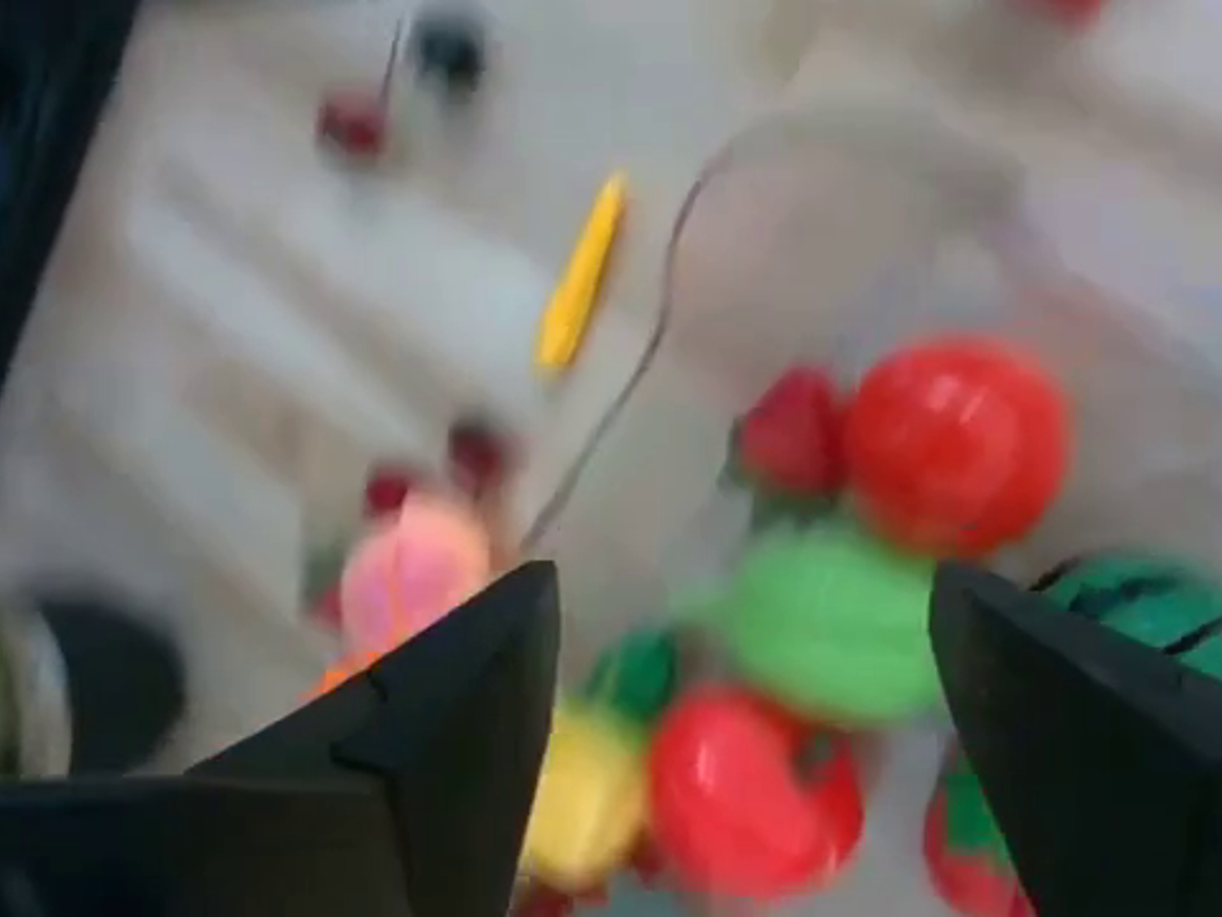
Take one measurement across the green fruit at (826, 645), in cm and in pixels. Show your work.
Actual span ≈ 4.7 cm
Endpoints: (795, 706), (879, 543)
Span in the image = √((879 − 795)² + (706 − 543)²) = 183 px
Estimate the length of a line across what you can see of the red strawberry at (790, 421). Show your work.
Actual span ≈ 3.4 cm
Endpoints: (790, 370), (790, 495)
Span in the image = 495 − 370 = 125 px
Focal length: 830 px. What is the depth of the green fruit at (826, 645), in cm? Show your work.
Distance = focal length × actual span / span in the image = 830 × 4.7 / 183 = 21.3 cm
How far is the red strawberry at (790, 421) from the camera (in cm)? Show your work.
Distance = focal length × actual span / span in the image = 830 × 3.4 / 125 = 22.6 cm
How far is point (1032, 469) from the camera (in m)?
0.189
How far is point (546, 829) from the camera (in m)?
0.238
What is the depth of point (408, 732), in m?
0.063
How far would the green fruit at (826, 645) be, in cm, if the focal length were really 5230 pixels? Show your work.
Distance = focal length × actual span / span in the image = 5230 × 4.7 / 183 = 134.3 cm
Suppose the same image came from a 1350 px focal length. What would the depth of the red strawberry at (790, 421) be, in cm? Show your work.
Distance = focal length × actual span / span in the image = 1350 × 3.4 / 125 = 36.7 cm
